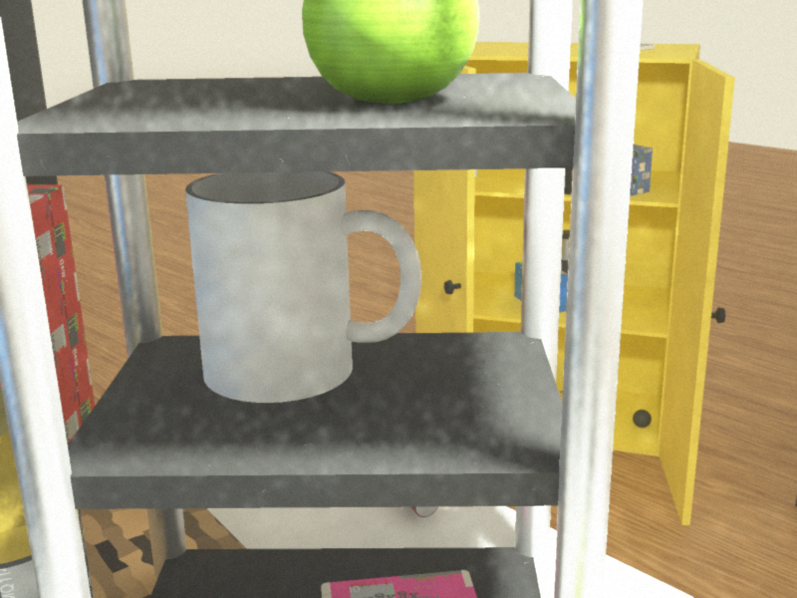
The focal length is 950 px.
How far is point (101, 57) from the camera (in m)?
0.47
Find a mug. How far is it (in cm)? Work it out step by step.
Location: (284, 282)
Edges: (195, 293), (420, 271)
Apparent span = √((420 − 195)² + (293 − 271)²) = 226 px
Actual span ≈ 10.7 cm
Distance = focal length × actual span / apparent span = 950 × 10.7 / 226 = 45.0 cm
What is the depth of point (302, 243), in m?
0.43
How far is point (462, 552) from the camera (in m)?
0.57
